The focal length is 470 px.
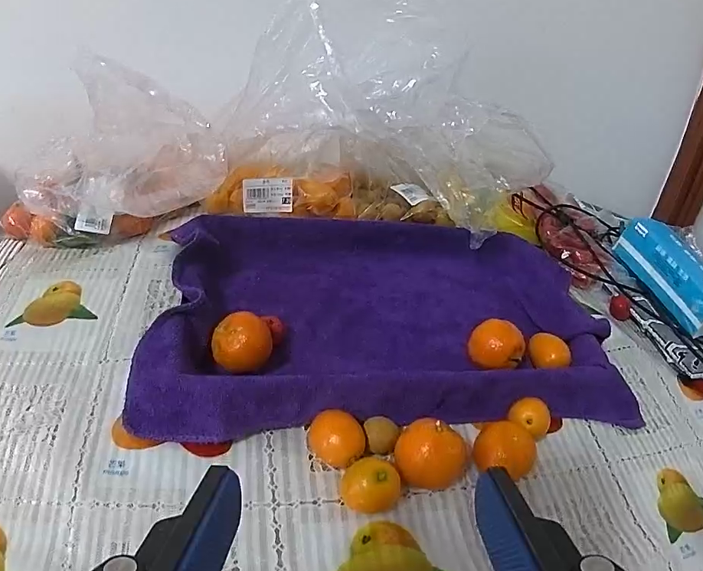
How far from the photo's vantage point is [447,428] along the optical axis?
0.263m

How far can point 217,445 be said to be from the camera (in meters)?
0.272

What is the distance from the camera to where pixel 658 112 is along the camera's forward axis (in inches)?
23.57

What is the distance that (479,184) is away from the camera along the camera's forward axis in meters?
0.400

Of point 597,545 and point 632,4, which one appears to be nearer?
point 597,545

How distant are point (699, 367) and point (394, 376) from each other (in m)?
0.345

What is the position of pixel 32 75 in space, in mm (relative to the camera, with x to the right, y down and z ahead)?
(-394, -282, 449)

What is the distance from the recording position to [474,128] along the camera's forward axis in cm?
33.7

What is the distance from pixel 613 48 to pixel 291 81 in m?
0.491

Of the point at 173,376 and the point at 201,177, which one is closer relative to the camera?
the point at 173,376

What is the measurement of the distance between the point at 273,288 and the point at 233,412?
15.5 centimetres

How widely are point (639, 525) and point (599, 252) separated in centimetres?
34.5

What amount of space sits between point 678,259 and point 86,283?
0.625 m

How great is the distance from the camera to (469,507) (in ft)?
0.851

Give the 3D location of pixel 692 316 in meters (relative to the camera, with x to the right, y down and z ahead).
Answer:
(0.383, 0.020, 0.429)

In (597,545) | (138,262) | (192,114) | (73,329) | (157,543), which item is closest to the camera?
(157,543)

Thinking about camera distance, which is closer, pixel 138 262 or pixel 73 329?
pixel 73 329

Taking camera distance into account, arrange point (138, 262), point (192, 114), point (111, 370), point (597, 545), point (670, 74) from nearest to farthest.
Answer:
point (597, 545)
point (111, 370)
point (192, 114)
point (138, 262)
point (670, 74)

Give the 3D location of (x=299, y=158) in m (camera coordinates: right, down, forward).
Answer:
(-0.053, -0.130, 0.463)

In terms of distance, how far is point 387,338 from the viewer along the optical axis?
36.9cm

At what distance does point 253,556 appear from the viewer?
0.711 ft

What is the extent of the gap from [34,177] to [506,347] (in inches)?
17.79

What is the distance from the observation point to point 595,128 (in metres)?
0.613
